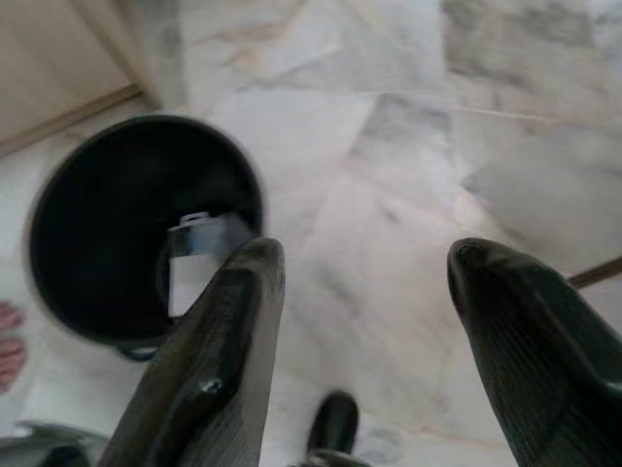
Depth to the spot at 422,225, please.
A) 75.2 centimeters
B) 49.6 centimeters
A) 75.2 centimeters
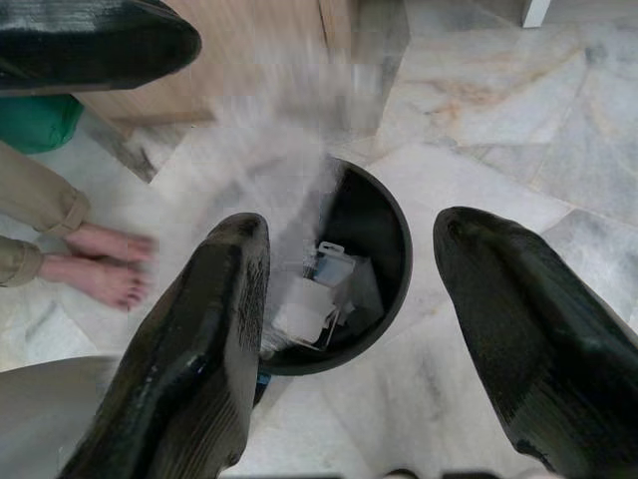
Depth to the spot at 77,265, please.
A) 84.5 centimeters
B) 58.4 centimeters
A) 84.5 centimeters
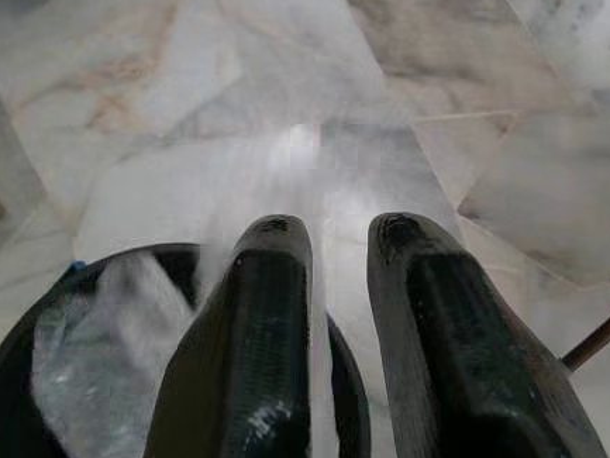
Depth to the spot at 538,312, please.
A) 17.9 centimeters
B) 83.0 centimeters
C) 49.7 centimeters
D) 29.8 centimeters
B) 83.0 centimeters
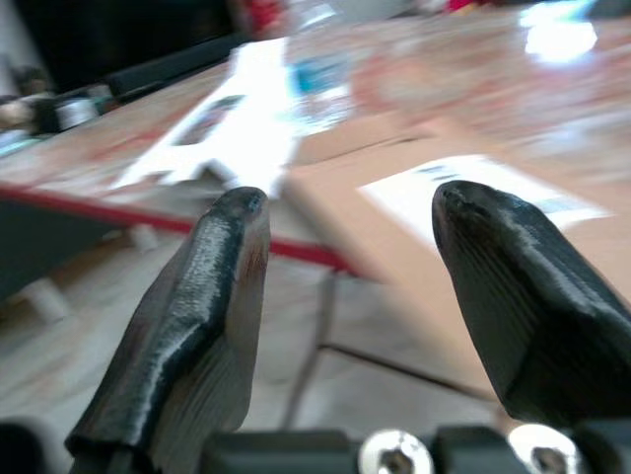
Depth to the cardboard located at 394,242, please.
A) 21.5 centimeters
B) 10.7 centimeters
A) 21.5 centimeters
